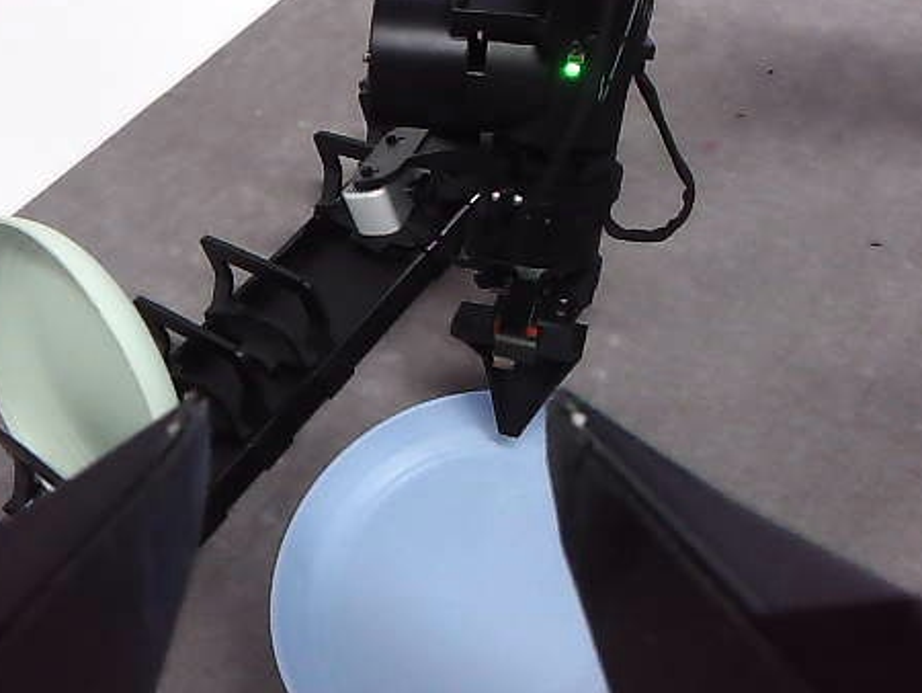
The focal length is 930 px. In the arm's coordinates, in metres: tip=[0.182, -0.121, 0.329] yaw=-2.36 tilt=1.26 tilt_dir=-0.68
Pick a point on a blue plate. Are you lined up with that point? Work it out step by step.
Blue plate: at (425, 587)
Spot straight below the gripper: below the image
Gap right in the image ≈ -0.078 m
Gap up in the image ≈ 0.162 m
Image right, in the arm's axes = (cos(yaw), sin(yaw)) = (cos(-2.36), sin(-2.36)) = (-0.710, -0.704)
Image up, in the arm's axes = (-sin(yaw), cos(yaw)) = (0.704, -0.710)
Move = gap right * image right + gap up * image up = -0.078 * (-0.710, -0.704) + 0.162 * (0.704, -0.710) = (0.169, -0.060) m
Goal = tip + move = (0.182, -0.121) + (0.169, -0.060) = (0.351, -0.181) m
Distance to move = sqrt(0.169^2 + (-0.060)^2) = 0.179 m
Lined up (within 0.02 m)? 0.179 >= 0.02, so no
